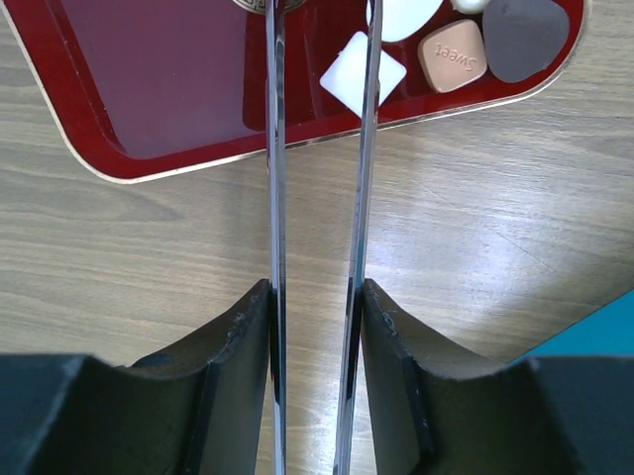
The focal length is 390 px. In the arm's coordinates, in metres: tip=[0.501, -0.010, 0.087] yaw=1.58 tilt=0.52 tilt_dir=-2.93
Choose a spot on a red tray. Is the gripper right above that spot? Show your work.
Red tray: at (150, 89)
Where the gripper would land: (332, 224)
Gap right in the picture: about -0.094 m
Gap up in the picture: about 0.073 m
Picture right, in the arm's axes = (cos(yaw), sin(yaw)) = (cos(1.58), sin(1.58)) = (-0.009, 1.000)
Picture up, in the arm's axes = (-sin(yaw), cos(yaw)) = (-1.000, -0.009)
Move = gap right * picture right + gap up * picture up = -0.094 * (-0.009, 1.000) + 0.073 * (-1.000, -0.009) = (-0.072, -0.095) m
Target = tip + move = (0.501, -0.010) + (-0.072, -0.095) = (0.429, -0.105) m
Length of the move = sqrt((-0.072)^2 + (-0.095)^2) = 0.119 m
Lined up (within 0.02 m)? 0.119 >= 0.02, so no
